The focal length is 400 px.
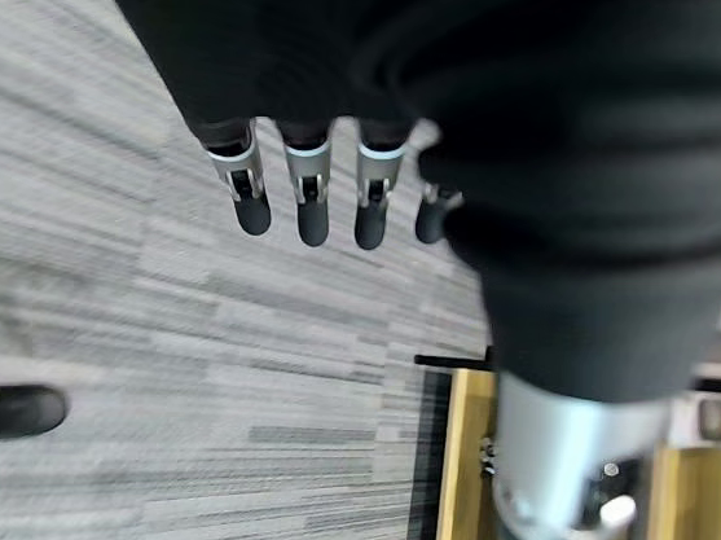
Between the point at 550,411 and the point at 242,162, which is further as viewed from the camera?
the point at 242,162

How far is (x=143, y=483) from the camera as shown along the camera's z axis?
1.853 ft

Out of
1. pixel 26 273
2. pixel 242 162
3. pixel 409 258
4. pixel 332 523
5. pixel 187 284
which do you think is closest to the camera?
pixel 242 162

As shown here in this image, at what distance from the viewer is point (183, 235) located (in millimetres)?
631

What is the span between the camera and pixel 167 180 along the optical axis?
2.046 feet

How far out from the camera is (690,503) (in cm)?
67.1

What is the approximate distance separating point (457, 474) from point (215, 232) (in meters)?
0.689

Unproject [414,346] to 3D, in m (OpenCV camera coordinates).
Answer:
(0.129, 0.182, 0.938)

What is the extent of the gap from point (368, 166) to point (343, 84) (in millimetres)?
62

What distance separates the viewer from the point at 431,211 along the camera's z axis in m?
0.139

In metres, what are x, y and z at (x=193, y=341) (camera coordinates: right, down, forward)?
(-0.256, 0.111, 0.627)

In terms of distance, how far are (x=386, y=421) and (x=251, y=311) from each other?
1.313 ft

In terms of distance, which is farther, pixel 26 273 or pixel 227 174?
pixel 26 273

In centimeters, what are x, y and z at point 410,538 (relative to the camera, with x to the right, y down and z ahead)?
(11.8, 62.6, 89.3)

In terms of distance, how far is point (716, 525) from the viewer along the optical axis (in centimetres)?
63.7

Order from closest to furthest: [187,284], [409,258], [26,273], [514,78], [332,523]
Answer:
[514,78], [26,273], [187,284], [332,523], [409,258]

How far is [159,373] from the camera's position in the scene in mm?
593

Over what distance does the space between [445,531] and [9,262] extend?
883mm

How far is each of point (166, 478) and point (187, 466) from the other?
1.21 inches

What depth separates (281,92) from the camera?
0.264ft

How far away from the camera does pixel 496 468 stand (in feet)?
0.212

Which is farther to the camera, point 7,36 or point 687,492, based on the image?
point 687,492

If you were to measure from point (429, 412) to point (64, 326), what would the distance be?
0.748 meters
